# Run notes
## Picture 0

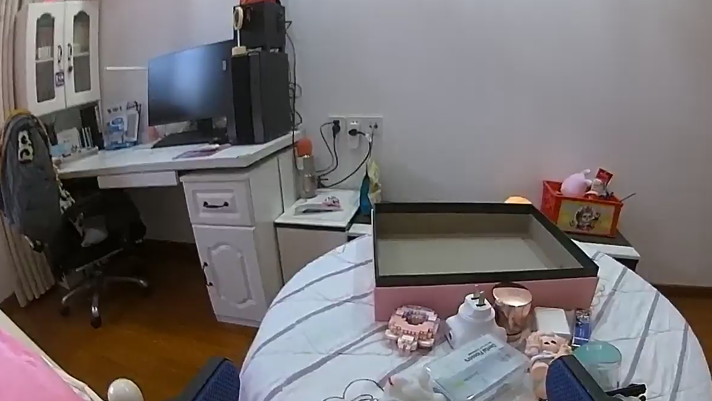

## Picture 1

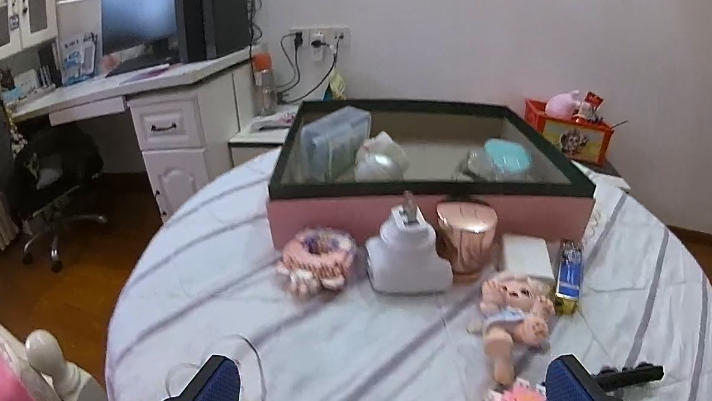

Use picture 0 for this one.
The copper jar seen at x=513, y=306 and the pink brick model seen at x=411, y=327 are 11.0 cm apart.
